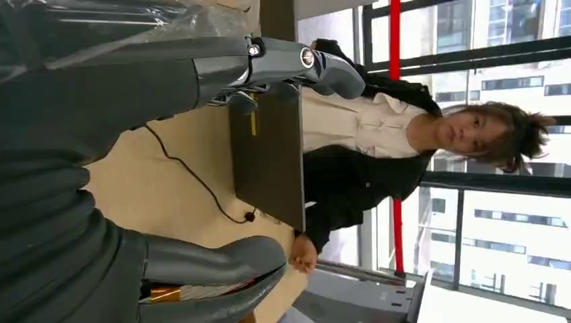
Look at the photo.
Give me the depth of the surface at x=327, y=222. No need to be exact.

approximately 0.86 m

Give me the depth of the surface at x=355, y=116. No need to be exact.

approximately 0.86 m

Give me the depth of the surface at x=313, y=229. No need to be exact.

approximately 0.85 m

